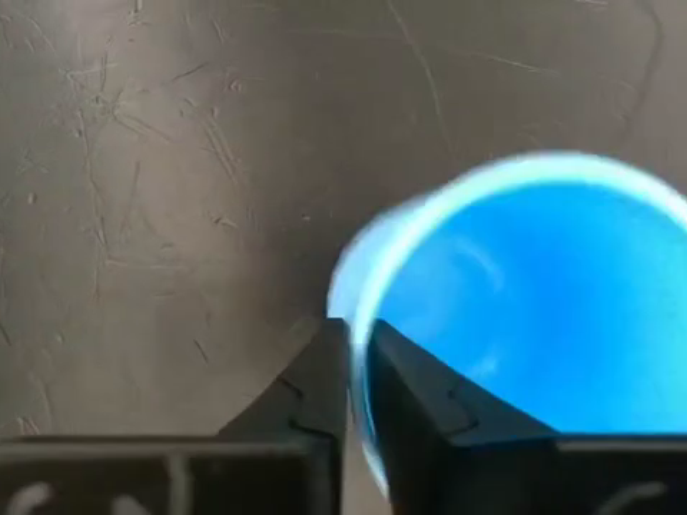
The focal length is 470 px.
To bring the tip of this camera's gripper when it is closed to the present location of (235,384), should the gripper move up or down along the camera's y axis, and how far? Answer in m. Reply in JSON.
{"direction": "down", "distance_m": 0.029}

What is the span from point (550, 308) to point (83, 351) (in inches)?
6.45

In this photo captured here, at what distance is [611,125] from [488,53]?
6.1 centimetres

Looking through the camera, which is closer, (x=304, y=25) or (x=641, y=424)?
(x=641, y=424)

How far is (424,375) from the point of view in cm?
7.6

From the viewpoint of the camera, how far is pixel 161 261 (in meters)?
0.175

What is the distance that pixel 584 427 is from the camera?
119 millimetres

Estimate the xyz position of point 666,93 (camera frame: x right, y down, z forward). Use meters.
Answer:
(0.137, -0.070, 0.205)

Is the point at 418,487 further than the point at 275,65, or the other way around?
the point at 275,65

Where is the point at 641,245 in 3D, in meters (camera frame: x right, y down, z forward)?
(0.065, -0.003, 0.105)

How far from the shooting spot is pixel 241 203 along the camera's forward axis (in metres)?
0.180

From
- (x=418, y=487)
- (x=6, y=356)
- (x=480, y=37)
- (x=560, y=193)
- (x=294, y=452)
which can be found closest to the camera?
(x=294, y=452)

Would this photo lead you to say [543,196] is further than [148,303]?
No

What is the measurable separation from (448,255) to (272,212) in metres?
0.071

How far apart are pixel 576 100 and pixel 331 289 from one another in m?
0.129

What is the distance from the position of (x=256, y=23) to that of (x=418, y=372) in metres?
0.160

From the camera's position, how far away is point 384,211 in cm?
18.8

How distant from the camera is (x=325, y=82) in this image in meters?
0.185

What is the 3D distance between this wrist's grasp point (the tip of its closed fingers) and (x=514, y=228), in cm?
5.6

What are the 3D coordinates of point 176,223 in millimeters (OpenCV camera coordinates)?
(-65, -13, 176)

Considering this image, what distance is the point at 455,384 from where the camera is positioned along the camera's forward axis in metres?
0.073

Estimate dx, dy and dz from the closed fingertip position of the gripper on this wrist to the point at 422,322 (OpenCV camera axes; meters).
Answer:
(0.023, 0.001, 0.045)

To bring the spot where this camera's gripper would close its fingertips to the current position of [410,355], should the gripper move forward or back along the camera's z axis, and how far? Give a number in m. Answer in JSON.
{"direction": "back", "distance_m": 0.026}

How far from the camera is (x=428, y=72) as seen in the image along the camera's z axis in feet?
0.627

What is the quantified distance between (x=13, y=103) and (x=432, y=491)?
0.196 m

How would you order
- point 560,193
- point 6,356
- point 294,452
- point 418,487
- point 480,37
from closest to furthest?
point 294,452 < point 418,487 < point 560,193 < point 6,356 < point 480,37

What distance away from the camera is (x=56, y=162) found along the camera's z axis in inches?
6.70
